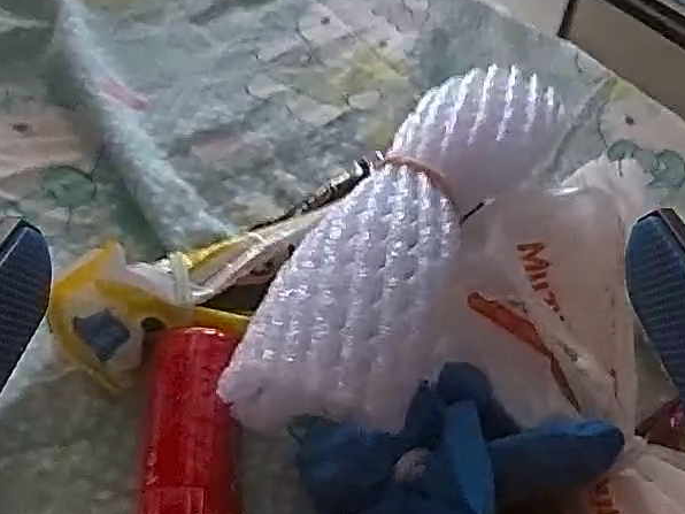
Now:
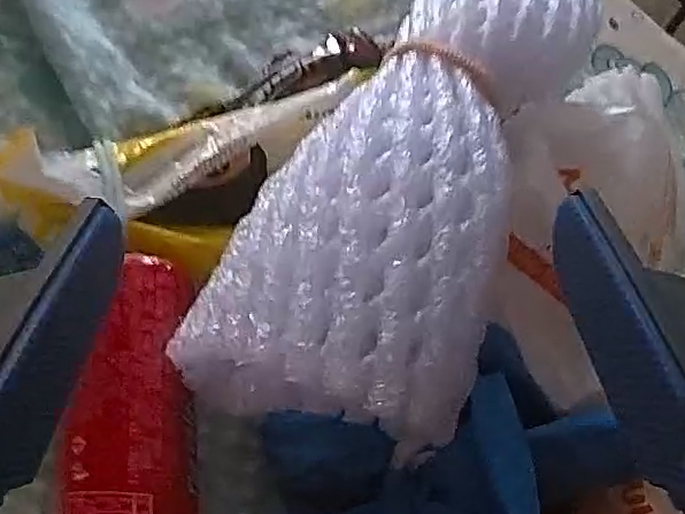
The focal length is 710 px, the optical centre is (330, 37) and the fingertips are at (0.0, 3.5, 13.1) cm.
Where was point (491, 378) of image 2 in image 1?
[462, 404]
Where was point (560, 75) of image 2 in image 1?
[516, 169]
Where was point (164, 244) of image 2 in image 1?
[222, 321]
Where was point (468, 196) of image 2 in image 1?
[414, 260]
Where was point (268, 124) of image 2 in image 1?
[298, 230]
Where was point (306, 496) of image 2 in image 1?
[331, 506]
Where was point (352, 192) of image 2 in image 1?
[330, 262]
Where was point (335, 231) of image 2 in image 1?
[320, 293]
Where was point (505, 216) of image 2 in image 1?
[458, 278]
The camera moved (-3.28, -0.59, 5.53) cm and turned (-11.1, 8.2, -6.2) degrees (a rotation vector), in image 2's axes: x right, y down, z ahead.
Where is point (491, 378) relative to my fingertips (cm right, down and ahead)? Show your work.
Same point in image 1: (462, 404)
Lens distortion: significant, but it mostly cancels in the depth
Corrected for the turn = (462, 404) rotated by (11.1, -8.2, 6.2) degrees = (323, 246)
Disparity in x = 323 - 491 = -168 px
Pixels from centre = 323 - 330 = -7 px
Depth = (focal length * move right - pixels from centre * move ahead) / disparity = (710 * (-3.28) - (-7) * 5.53) / (-168) = (-2328.8 - (-38.71)) / (-168) = -2290.09 / (-168) = 13.6 cm
Right of the camera: about 3.4 cm
Down from the camera: about 7.3 cm
Offset = (right, down, depth) - fingertips = (3.4, 7.3, 13.6) - (0.0, 3.5, 13.1) = (3.4, 3.8, 0.5) cm
Would closing now pinch that exact spot? no
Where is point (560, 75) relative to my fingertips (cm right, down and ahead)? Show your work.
Same point in image 1: (516, 169)
Lens distortion: small
Corrected for the turn = (516, 169) rotated by (11.1, -8.2, 6.2) degrees = (401, 41)
Disparity in x = 401 - 560 = -159 px
Pixels from centre = 401 - 330 = 71 px
Depth = (focal length * move right - pixels from centre * move ahead) / disparity = (710 * (-3.28) - 71 * 5.53) / (-159) = (-2328.8 - 392.63) / (-159) = -2721.43 / (-159) = 17.1 cm
Right of the camera: about 5.8 cm
Down from the camera: about 0.9 cm
Offset = (right, down, depth) - fingertips = (5.8, 0.9, 17.1) - (0.0, 3.5, 13.1) = (5.8, -2.6, 4.0) cm
Would closing now pinch that exact spot? no
